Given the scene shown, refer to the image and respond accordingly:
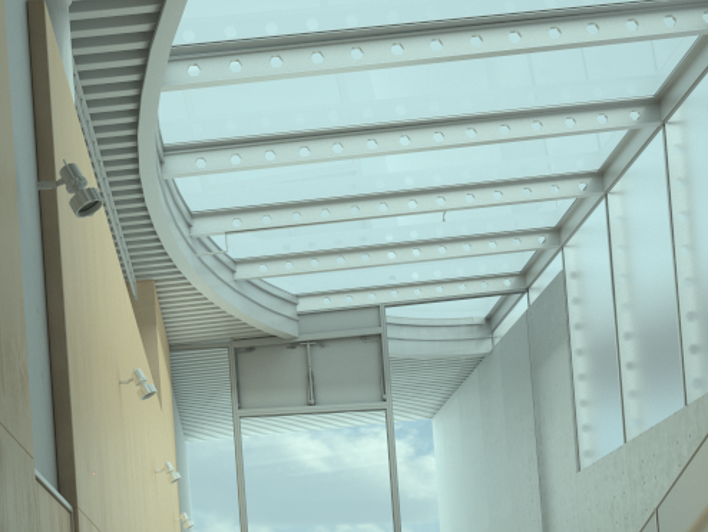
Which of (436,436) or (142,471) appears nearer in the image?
(142,471)

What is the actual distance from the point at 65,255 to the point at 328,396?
1099 centimetres

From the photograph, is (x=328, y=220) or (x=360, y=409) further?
(x=360, y=409)

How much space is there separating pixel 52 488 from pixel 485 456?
1212cm

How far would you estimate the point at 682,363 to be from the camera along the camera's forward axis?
36.7 feet

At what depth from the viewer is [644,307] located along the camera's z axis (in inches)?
482

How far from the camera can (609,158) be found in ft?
43.2

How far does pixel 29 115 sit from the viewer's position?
5160 mm

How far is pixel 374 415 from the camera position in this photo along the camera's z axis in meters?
16.0

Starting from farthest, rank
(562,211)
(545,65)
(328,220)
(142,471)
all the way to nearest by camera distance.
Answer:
(562,211), (328,220), (545,65), (142,471)

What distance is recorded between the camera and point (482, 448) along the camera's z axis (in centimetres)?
1600

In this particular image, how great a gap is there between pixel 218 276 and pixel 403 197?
2.26 m

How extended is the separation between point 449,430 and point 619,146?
15.3 feet

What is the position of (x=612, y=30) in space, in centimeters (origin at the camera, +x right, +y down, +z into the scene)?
(194, -167, 1015)

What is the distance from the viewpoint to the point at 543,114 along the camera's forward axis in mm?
11790

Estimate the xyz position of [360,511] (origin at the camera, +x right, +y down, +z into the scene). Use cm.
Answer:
(9, 306, 1558)

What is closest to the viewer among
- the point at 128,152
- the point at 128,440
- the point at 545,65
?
the point at 128,440

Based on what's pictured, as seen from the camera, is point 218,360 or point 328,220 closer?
point 328,220

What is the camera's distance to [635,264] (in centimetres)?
1251

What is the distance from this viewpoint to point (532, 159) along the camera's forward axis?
42.4 feet

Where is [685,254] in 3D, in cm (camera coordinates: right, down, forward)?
(290, -7, 1121)

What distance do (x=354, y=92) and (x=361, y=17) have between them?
1.23 metres

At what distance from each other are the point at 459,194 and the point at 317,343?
12.2 ft
